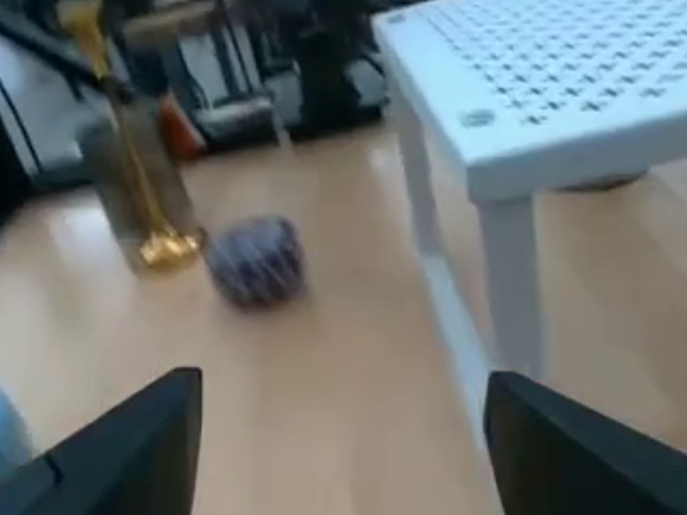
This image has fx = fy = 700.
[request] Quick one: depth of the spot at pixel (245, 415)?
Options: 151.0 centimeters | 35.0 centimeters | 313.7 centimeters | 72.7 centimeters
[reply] 35.0 centimeters
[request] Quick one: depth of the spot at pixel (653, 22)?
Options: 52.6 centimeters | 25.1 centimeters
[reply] 25.1 centimeters
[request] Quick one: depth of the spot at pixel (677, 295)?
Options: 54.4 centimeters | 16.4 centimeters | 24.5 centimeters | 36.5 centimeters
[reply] 36.5 centimeters
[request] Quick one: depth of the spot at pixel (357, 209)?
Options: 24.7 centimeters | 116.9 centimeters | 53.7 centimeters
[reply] 53.7 centimeters
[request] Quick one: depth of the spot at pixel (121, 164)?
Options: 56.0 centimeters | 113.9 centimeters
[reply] 56.0 centimeters
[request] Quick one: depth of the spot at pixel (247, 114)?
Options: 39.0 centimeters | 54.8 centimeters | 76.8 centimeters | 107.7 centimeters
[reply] 76.8 centimeters
